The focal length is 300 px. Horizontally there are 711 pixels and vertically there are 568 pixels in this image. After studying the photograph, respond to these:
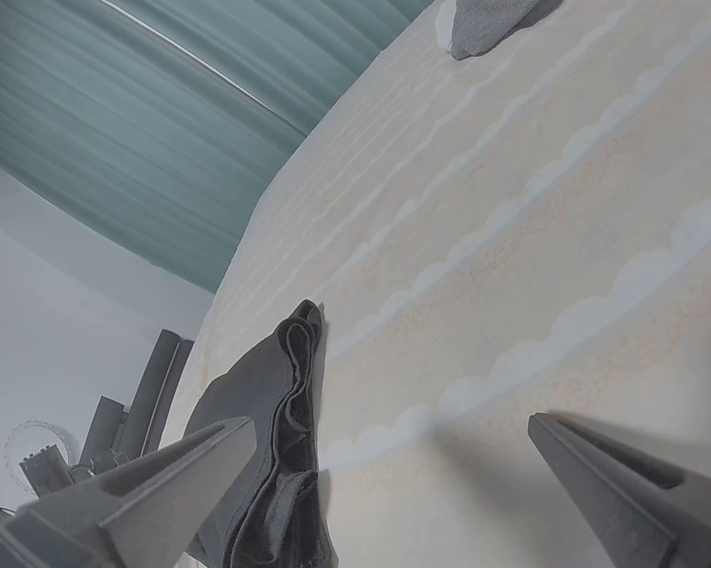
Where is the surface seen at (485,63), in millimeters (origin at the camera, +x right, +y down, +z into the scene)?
(126, -220, 240)

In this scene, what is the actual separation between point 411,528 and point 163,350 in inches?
97.53

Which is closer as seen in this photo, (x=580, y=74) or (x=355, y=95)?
(x=580, y=74)

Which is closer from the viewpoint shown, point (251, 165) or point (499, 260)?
point (499, 260)

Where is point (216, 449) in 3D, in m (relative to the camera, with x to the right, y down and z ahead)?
(-0.040, 0.046, 0.076)

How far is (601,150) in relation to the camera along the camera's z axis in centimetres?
10.9

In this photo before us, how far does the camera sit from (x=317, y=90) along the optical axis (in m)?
1.36

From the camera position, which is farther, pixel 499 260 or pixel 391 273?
pixel 391 273

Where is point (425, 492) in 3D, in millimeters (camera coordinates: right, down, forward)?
(28, 89, 112)

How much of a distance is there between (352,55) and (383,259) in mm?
1472

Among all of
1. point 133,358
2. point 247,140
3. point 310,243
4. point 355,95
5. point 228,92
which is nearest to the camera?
point 310,243

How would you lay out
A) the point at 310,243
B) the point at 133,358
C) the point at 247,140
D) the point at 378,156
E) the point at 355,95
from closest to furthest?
the point at 378,156, the point at 310,243, the point at 355,95, the point at 247,140, the point at 133,358

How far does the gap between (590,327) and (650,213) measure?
5.2 centimetres

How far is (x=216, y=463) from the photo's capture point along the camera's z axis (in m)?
0.07

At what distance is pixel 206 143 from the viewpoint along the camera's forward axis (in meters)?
1.56

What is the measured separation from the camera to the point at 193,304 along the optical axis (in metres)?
2.35

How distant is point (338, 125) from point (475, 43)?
521 millimetres

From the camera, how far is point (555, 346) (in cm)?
9.8

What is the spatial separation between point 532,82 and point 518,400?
0.21 m

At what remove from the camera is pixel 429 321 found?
158 millimetres

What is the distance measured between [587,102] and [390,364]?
19.0 centimetres

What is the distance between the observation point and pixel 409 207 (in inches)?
8.97

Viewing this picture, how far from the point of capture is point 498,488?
3.53 inches
